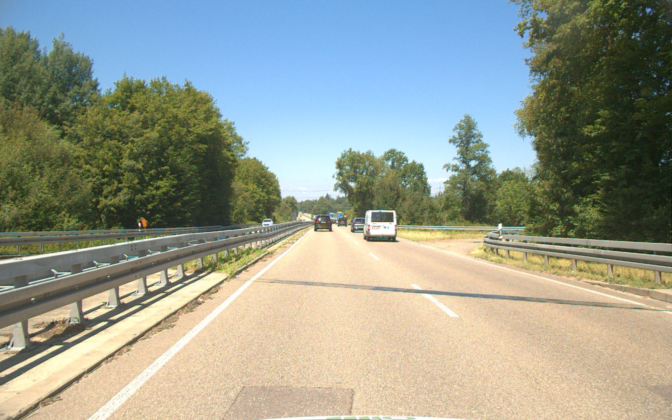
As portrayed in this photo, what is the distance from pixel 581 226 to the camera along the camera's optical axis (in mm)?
19115

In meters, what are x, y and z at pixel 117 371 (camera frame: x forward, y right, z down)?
(5.49, -2.18, 1.53)

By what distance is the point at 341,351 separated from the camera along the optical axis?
6274 millimetres

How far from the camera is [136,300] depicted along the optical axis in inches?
370

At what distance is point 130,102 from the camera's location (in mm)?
61121

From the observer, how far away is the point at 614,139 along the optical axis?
59.9ft

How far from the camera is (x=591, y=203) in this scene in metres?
18.5

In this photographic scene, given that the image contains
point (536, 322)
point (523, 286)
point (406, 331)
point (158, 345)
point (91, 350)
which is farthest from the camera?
point (523, 286)

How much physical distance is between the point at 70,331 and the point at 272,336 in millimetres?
2459

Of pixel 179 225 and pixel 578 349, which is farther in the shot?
pixel 179 225

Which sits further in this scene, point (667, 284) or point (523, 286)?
point (523, 286)

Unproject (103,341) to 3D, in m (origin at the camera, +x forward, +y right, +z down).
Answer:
(6.53, -2.75, 1.48)

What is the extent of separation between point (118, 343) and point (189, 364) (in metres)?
1.18

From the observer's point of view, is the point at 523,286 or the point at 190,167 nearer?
the point at 523,286

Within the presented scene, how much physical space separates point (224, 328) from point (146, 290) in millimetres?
2956

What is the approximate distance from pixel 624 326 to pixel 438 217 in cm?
6638

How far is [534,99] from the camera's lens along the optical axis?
24.5m

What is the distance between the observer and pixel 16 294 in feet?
19.3

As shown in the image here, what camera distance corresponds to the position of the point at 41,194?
112ft

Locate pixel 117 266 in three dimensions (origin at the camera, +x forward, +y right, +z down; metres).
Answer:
(8.62, -3.42, 0.88)

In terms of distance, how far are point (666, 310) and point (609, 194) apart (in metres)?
9.73

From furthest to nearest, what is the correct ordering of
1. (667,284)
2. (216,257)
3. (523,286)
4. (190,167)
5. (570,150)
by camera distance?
(190,167) → (570,150) → (216,257) → (523,286) → (667,284)

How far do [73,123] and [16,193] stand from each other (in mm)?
30743
